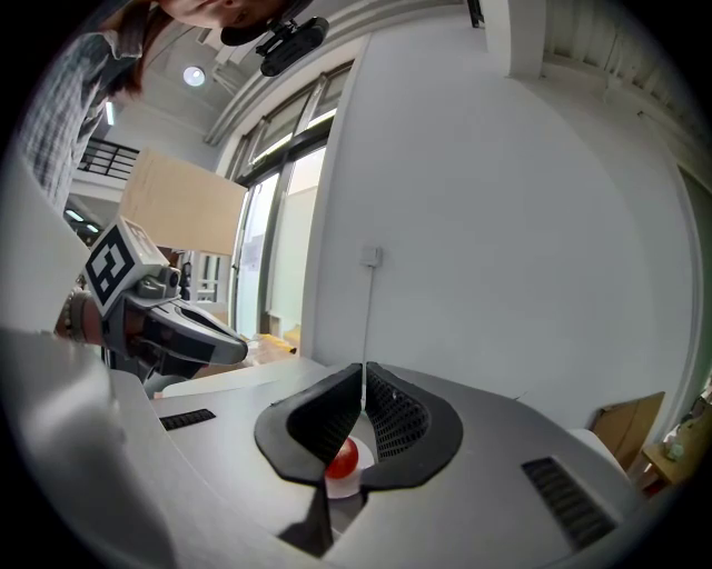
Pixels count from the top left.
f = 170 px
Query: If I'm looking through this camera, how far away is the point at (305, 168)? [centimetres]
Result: 147.8 cm
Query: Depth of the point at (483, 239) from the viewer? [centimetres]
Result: 48.9 cm
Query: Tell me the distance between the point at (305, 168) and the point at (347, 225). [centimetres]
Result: 125.6 cm
